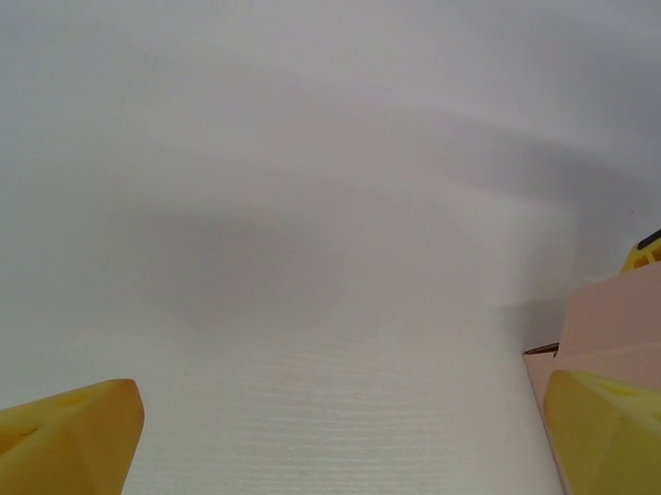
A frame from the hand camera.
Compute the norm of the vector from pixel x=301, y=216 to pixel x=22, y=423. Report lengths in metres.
0.210m.
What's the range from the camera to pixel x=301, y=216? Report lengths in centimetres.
27.2cm.
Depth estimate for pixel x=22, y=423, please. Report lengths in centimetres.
7.2cm.
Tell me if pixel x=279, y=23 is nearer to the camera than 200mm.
No.
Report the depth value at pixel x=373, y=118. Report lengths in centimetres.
31.8cm.
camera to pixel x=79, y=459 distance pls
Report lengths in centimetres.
7.3cm.
